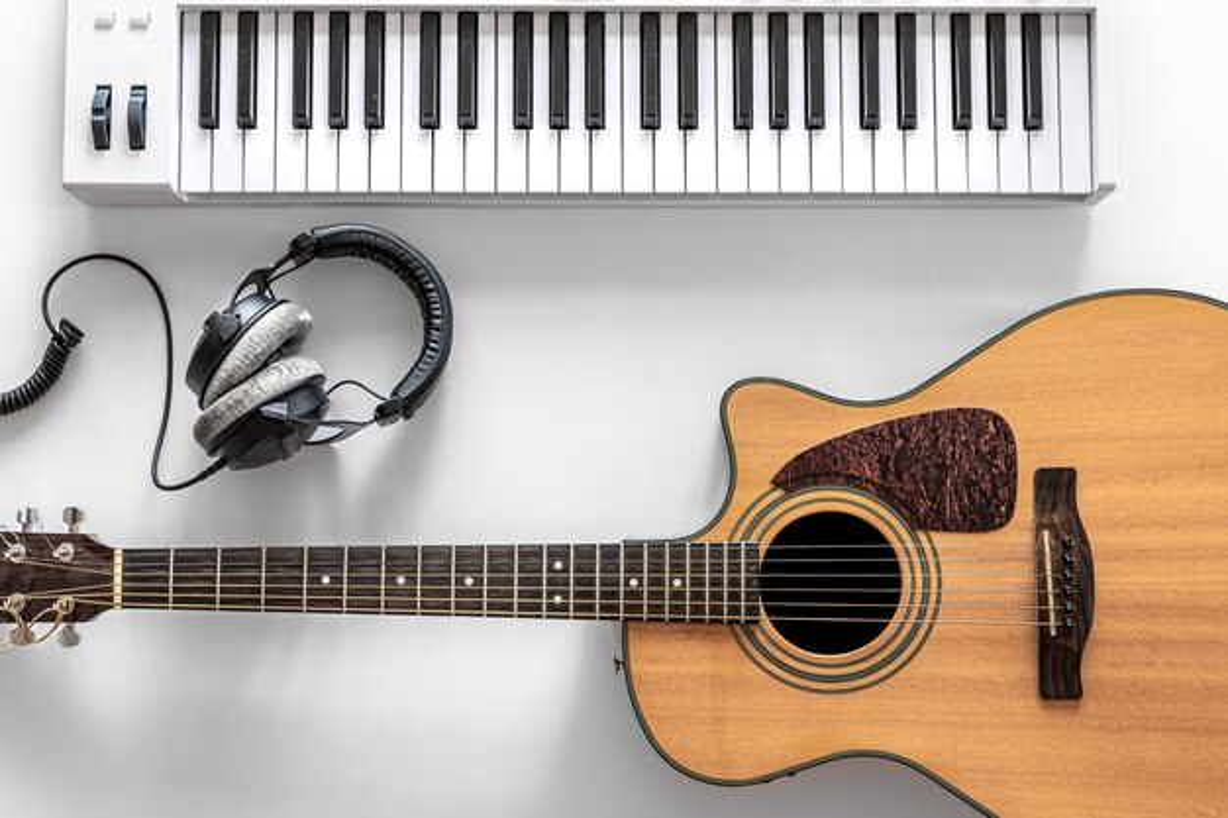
Let me know whether the guitar bridge is farther from the camera than 2 m.
A: Yes
B: No
B
How far back from the lens is the white piano key at (191,116)?
A: 2.60 m
B: 1.24 m
B
what depth is the headphone ear cup at (259,424) at
A: 12.25 m
B: 2.57 m
C: 5.62 m
D: 1.18 m
D
